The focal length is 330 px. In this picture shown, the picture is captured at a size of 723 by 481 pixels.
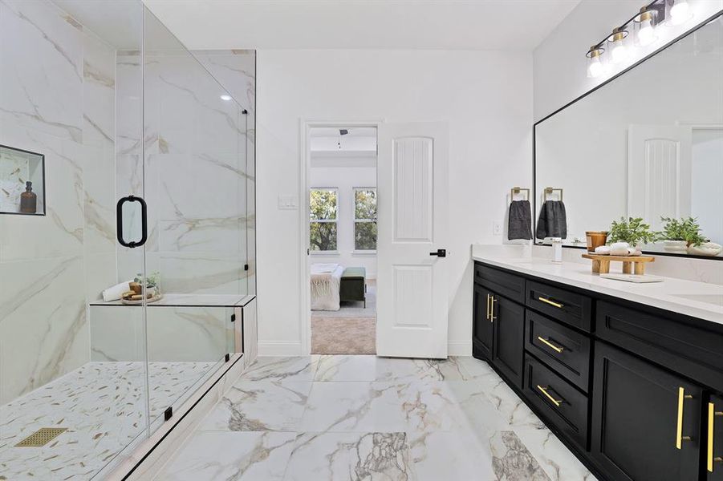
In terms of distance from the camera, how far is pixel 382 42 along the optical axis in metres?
2.83

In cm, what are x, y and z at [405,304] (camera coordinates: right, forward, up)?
(39, 290, -56)

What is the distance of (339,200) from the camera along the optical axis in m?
7.21

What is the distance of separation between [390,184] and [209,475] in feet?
7.43

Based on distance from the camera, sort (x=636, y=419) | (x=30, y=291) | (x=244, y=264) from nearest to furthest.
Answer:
(x=636, y=419)
(x=30, y=291)
(x=244, y=264)

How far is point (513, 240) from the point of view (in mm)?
2949

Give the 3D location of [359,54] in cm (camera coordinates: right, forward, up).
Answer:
(-2, 294, 165)

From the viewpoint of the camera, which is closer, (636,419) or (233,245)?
(636,419)

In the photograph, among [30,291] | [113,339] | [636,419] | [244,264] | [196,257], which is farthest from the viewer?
[244,264]

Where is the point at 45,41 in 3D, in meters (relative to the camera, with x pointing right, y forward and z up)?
(-1.57, 1.65, 0.99)

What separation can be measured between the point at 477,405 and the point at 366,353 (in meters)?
1.15

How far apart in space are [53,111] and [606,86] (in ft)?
10.5

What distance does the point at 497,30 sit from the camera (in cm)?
264

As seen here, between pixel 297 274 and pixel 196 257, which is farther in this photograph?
pixel 297 274

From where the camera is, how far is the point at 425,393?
2279 mm

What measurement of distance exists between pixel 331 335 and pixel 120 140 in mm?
2494

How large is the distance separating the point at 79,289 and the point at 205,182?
3.33ft

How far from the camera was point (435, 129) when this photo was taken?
2811mm

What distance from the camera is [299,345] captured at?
2.97 meters

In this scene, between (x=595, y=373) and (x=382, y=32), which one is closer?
(x=595, y=373)

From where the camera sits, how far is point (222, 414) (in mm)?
2025

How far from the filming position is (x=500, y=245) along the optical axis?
9.68 ft

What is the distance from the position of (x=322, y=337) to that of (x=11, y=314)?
2.40 meters
